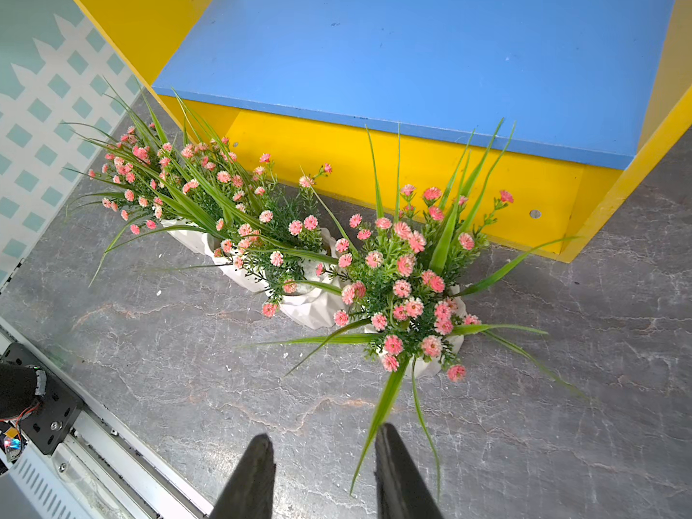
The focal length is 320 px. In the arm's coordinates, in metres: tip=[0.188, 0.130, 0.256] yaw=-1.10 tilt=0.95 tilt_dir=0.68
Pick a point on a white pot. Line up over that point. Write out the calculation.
White pot: pixel (313, 306)
Spot straight below the gripper: (392, 452)
Gap right in the image ~ -0.060 m
Gap up in the image ~ 0.119 m
Image right, in the arm's axes = (cos(yaw), sin(yaw)) = (cos(-1.10), sin(-1.10)) = (0.454, -0.891)
Image up, in the arm's axes = (-sin(yaw), cos(yaw)) = (0.891, 0.454)
Move = gap right * image right + gap up * image up = -0.060 * (0.454, -0.891) + 0.119 * (0.891, 0.454) = (0.079, 0.107) m
Goal = tip + move = (0.188, 0.130) + (0.079, 0.107) = (0.267, 0.237) m
Distance to move = sqrt(0.079**2 + 0.107**2) = 0.133 m
Lined up to begin with (within 0.02 m)? 0.133 >= 0.02, so no
